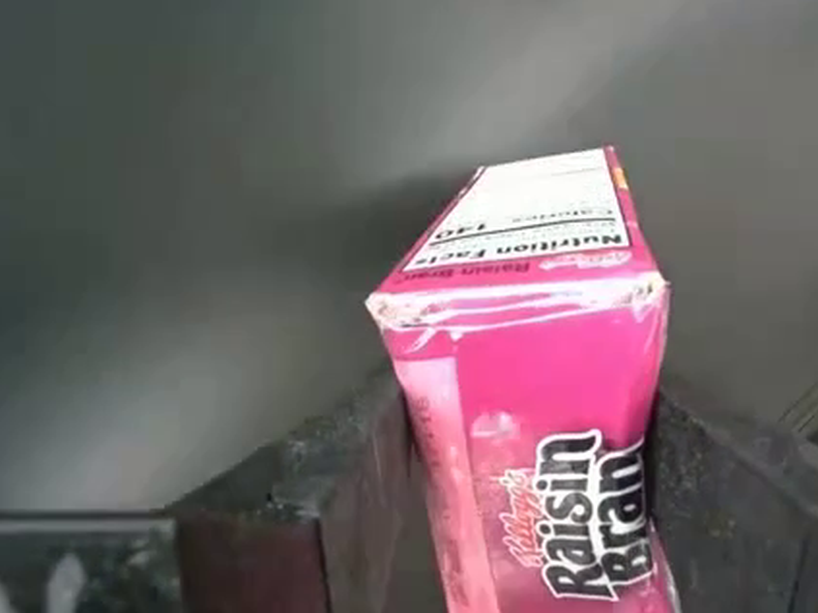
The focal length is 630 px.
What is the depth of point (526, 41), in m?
0.27
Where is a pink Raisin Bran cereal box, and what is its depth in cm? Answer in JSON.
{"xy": [521, 304], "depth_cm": 8.1}
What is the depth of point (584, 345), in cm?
8.2
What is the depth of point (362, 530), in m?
0.07
